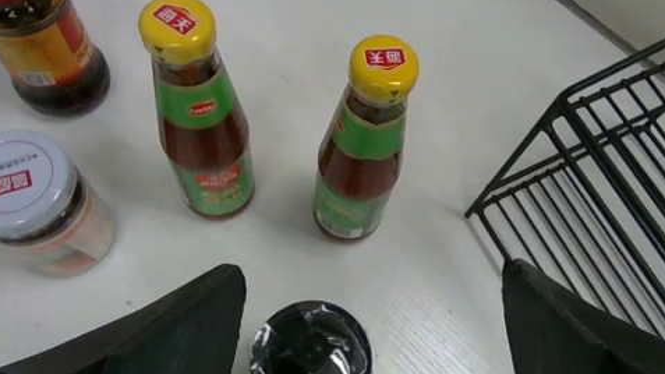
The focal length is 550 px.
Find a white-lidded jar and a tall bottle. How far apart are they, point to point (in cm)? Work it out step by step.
White-lidded jar: at (16, 184), depth ≈ 29.6 cm
Tall bottle: at (204, 129), depth ≈ 29.6 cm
Difference across the image ≈ 10.7 cm
Depth difference = 29.6 − 29.6 = 0.0 cm
Total distance = √(difference across the image² + depth difference²) = √(10.7² + 0.0²) = 10.7 cm
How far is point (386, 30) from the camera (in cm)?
50.5
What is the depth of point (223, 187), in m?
0.358
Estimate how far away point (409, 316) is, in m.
0.402
